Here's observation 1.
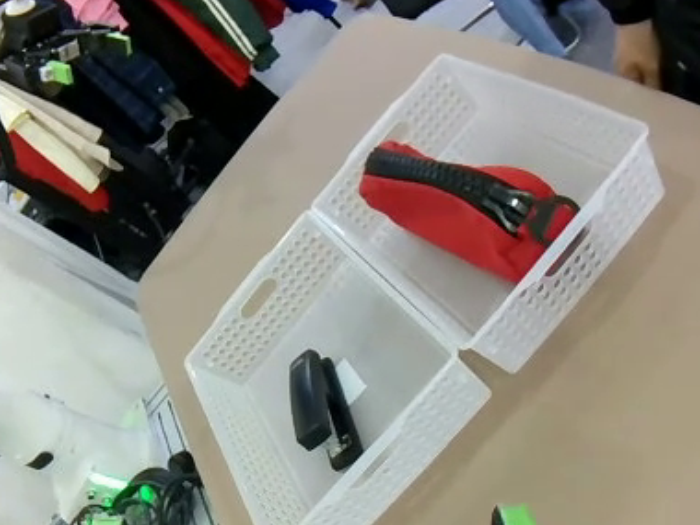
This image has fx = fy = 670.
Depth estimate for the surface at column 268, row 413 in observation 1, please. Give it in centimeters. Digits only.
67.5
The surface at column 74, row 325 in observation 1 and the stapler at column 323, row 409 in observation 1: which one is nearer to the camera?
stapler at column 323, row 409 in observation 1
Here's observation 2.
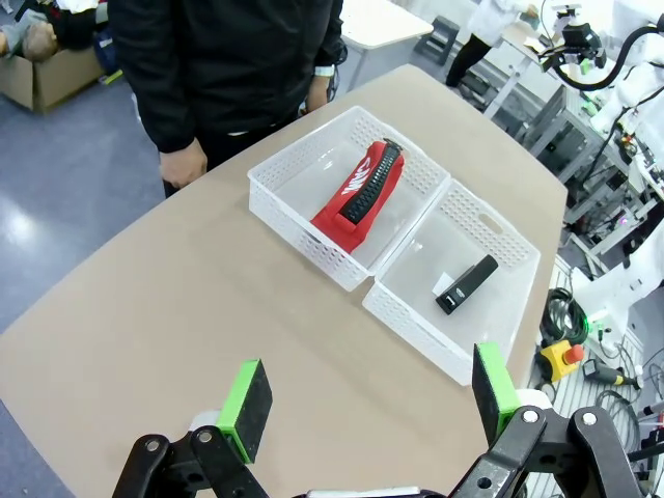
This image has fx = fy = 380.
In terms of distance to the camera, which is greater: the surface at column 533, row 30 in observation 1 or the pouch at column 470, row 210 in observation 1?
surface at column 533, row 30 in observation 1
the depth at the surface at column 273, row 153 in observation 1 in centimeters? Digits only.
97.5
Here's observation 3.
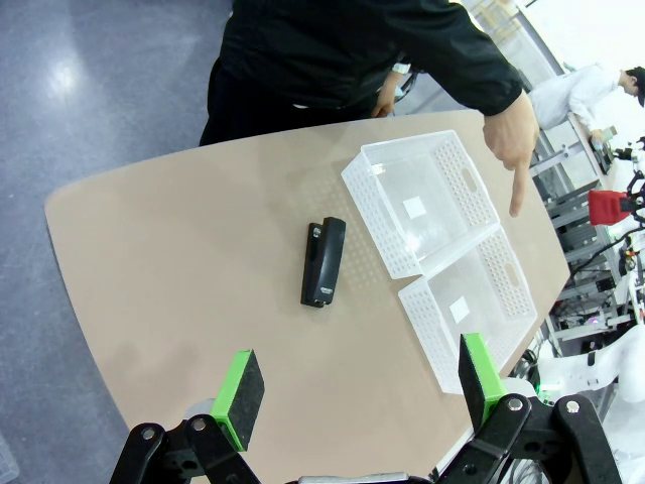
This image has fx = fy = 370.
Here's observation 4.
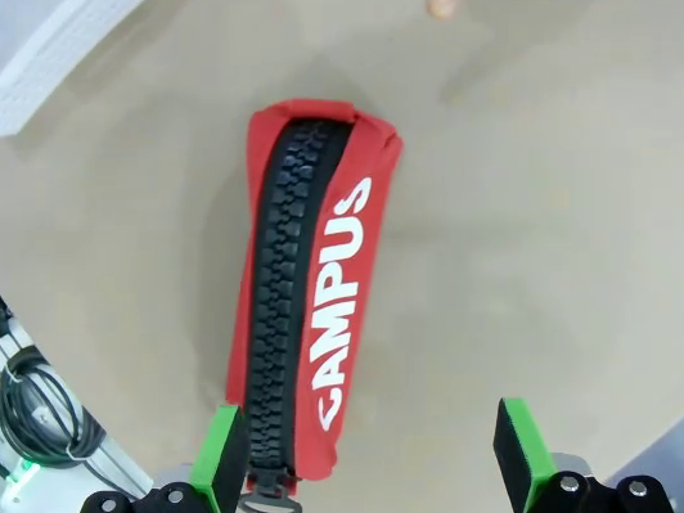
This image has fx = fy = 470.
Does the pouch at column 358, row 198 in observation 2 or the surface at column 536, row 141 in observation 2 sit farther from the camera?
surface at column 536, row 141 in observation 2
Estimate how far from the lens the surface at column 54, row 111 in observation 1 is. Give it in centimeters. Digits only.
183.9
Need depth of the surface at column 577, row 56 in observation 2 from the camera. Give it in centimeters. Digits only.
58.7
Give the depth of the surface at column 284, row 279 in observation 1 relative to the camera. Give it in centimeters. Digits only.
70.0
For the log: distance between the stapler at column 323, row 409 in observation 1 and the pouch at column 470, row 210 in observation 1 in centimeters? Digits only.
20.8
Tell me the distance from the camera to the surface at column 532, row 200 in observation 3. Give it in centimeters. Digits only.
97.4
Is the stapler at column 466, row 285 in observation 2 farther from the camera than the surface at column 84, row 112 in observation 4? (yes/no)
yes
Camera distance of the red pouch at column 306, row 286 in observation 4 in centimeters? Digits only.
19.1
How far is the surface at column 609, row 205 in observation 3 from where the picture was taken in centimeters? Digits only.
57.7
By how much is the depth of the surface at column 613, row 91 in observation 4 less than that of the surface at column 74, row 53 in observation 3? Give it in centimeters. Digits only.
97.0
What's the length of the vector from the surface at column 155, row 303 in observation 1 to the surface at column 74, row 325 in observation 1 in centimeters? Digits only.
115.5
